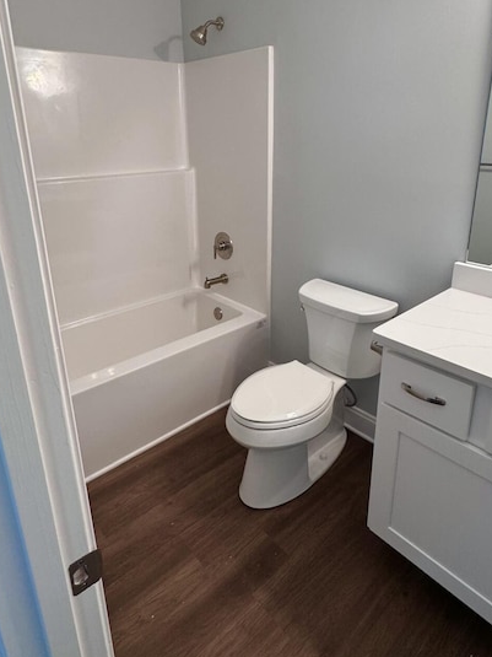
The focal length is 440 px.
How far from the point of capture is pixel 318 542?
5.57 feet

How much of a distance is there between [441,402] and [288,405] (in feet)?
1.97

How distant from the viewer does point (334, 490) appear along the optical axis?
1.91m

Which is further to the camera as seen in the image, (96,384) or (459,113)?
(96,384)

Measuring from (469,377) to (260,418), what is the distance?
739mm

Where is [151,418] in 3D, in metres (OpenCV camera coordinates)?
(-0.43, 0.39, 2.09)

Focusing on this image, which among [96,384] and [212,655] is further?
[96,384]

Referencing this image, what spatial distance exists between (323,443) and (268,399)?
0.48 m

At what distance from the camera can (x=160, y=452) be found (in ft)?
6.92

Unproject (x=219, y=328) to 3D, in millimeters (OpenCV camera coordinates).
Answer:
(-139, -19, 2274)

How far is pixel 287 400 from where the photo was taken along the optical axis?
170 centimetres

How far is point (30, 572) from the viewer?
50cm

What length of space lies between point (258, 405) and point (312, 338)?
1.49ft

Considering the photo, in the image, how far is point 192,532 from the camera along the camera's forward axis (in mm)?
1737

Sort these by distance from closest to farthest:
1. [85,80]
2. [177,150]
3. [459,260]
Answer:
[459,260] < [85,80] < [177,150]

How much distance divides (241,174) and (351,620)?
188 cm

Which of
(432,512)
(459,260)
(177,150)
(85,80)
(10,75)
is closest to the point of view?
(10,75)

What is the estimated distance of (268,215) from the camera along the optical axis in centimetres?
218

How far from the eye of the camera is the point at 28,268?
0.40 metres

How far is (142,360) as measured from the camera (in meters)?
1.97

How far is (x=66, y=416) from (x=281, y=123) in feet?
6.07

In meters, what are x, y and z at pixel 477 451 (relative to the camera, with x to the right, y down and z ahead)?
(0.58, 0.30, 1.17)

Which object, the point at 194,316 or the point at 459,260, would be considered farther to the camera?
the point at 194,316
